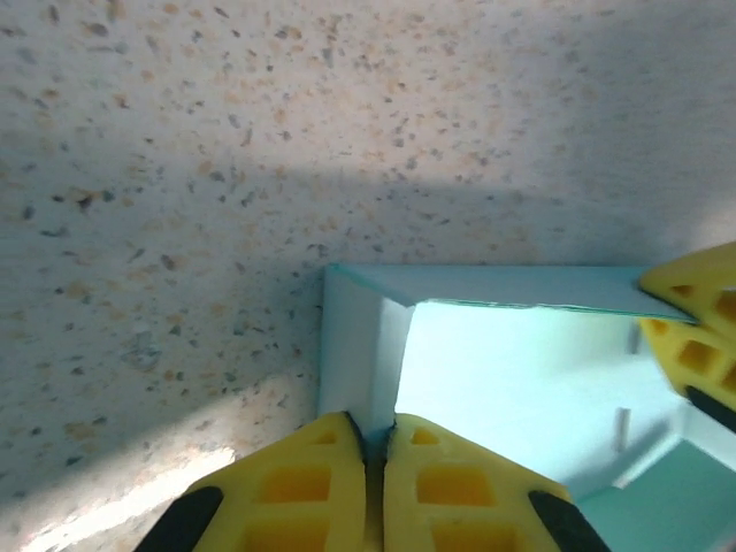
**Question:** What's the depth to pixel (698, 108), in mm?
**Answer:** About 217 mm.

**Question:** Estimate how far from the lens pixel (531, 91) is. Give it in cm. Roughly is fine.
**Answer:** Somewhere near 15 cm.

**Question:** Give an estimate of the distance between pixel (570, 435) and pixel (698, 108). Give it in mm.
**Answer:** My estimate is 170 mm.

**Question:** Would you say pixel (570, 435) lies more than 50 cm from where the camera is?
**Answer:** No.

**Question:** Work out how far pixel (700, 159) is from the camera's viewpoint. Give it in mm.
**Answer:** Roughly 226 mm from the viewpoint.

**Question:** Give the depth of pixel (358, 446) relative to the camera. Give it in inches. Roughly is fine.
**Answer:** Depth: 3 in.

